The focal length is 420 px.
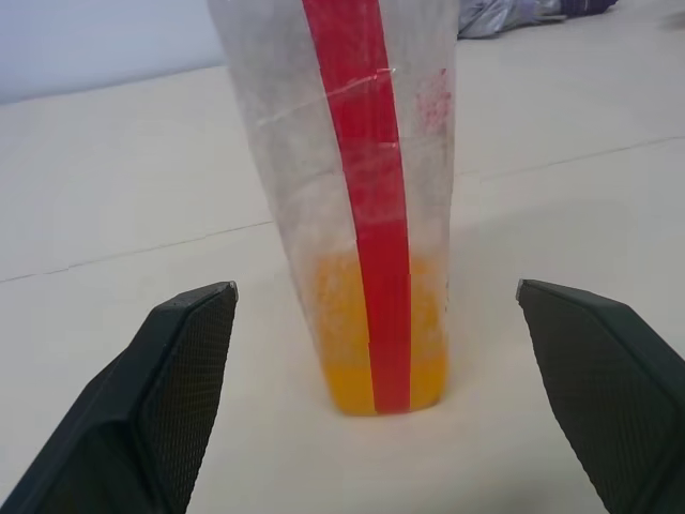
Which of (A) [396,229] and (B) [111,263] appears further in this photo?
(B) [111,263]

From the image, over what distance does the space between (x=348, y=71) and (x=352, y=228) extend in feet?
0.116

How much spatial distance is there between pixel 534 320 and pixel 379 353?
0.153 ft

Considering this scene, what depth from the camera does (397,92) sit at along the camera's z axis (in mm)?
85

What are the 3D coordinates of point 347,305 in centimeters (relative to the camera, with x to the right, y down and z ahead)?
(0.2, 1.3, 11.6)

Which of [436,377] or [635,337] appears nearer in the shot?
[635,337]

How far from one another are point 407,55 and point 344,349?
0.267 feet

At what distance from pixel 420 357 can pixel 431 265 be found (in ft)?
0.109

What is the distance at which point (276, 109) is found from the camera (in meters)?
0.088

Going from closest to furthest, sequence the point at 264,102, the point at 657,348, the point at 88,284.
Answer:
the point at 657,348 → the point at 264,102 → the point at 88,284

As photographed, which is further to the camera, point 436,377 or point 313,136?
point 436,377

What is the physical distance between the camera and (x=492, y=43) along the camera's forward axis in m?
0.457

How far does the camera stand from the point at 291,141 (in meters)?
0.092

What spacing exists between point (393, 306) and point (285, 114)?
0.188 feet

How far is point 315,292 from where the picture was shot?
0.117 m

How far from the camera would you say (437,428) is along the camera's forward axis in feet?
0.457

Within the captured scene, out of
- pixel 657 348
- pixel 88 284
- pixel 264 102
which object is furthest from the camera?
pixel 88 284

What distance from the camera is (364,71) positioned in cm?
8.2

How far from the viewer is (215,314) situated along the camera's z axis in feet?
0.294

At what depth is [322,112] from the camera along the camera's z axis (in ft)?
0.285

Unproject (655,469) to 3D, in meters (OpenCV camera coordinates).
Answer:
(0.045, 0.031, 0.060)

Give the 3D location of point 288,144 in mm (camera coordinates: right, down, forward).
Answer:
(-12, -25, 93)
